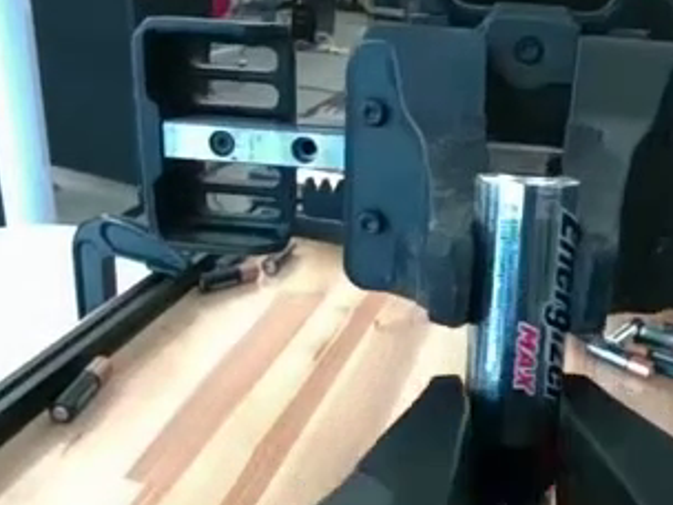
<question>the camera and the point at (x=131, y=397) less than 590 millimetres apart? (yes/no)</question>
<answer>yes</answer>
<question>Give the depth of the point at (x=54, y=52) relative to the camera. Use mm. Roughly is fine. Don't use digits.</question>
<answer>three thousand thirty-six millimetres</answer>
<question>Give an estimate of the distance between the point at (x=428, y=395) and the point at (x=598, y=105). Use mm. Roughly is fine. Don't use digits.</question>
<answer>seventy-five millimetres</answer>
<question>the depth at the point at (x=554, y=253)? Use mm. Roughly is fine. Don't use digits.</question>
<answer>ninety-one millimetres</answer>
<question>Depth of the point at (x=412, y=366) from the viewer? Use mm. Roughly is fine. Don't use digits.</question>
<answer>four hundred eighty-one millimetres</answer>
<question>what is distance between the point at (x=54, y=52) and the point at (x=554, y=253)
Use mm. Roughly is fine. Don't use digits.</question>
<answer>three thousand two hundred forty-two millimetres</answer>
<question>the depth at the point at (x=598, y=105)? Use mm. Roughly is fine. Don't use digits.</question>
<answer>one hundred thirty-eight millimetres</answer>
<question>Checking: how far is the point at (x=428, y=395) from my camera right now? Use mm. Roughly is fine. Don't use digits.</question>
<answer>ninety-six millimetres</answer>
